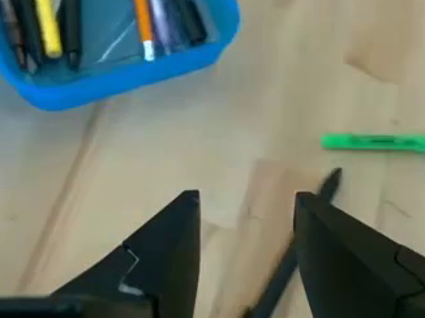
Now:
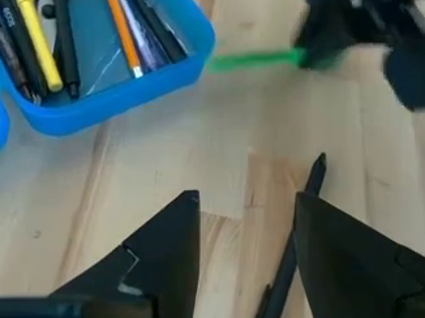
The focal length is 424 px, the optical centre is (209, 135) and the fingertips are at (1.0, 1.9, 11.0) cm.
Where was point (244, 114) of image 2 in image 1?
[261, 109]
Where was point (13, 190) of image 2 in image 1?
out of view
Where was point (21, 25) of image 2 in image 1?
out of view
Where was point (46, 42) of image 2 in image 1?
out of view
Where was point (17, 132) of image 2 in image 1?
[4, 101]
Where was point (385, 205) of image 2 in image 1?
[397, 231]
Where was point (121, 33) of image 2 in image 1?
out of view
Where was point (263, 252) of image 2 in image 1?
[253, 269]
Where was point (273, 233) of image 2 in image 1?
[266, 250]
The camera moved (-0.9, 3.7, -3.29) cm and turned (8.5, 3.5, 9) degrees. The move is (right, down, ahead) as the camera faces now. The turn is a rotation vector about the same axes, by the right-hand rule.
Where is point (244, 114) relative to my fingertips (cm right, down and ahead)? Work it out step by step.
Match in image 1: (261, 109)
Lens distortion: small
Corrected for the turn = (261, 109) rotated by (-8.5, -3.5, -9) degrees = (235, 166)
Parallax in y = 166 - 114 = 52 px
Pixels from centre = 166 - 135 = 31 px
Depth = (focal length × move down - pixels from centre × move ahead) / parallax = (424 × 3.7 - 31 × (-3.29)) / 52 = (1568.8 - (-101.99)) / 52 = 1670.79 / 52 = 32.1 cm
Right of the camera = (x - centre x) × depth / focal length = (244 - 209) × 32.1 / 424 = 2.6 cm
Down from the camera = (y - centre y) × depth / focal length = (114 - 135) × 32.1 / 424 = -1.6 cm
From the fingertips = (right, down, depth) - fingertips = (2.6, -1.6, 32.1) - (1.0, 1.9, 11.0) = (1.6, -3.5, 21.1) cm
Is that point where the fingertips would close? no
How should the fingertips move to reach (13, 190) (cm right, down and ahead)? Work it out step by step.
Match in image 1: out of view, so can't triangulate
Depth ≈ 25.1 cm
Right of the camera = (x - centre x) × depth / focal length = (13 - 209) × 25.1 / 424 = -11.6 cm
Down from the camera = (y - centre y) × depth / focal length = (190 - 135) × 25.1 / 424 = 3.3 cm
From the fingertips = (right, down, depth) - fingertips = (-11.6, 3.3, 25.1) - (1.0, 1.9, 11.0) = (-12.6, 1.4, 14.1) cm
Is that point where the fingertips would close? no
